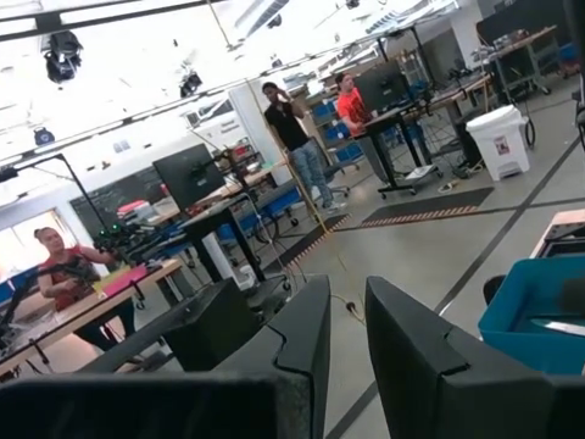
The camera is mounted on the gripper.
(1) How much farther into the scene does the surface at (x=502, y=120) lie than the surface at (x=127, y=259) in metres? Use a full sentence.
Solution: Relative to the camera, the surface at (x=502, y=120) is deeper than the surface at (x=127, y=259) by 0.50m.
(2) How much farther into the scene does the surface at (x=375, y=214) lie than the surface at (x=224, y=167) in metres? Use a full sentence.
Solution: Relative to the camera, the surface at (x=375, y=214) is deeper than the surface at (x=224, y=167) by 0.68m.
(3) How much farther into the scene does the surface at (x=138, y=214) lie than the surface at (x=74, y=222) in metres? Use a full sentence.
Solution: Relative to the camera, the surface at (x=138, y=214) is deeper than the surface at (x=74, y=222) by 0.73m.
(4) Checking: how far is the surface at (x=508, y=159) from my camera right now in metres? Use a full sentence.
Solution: Along the camera's viewing axis, the surface at (x=508, y=159) is 3.46m out.
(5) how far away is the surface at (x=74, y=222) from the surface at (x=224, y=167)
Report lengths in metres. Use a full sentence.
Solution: The distance from the surface at (x=224, y=167) to the surface at (x=74, y=222) is 1.78m.
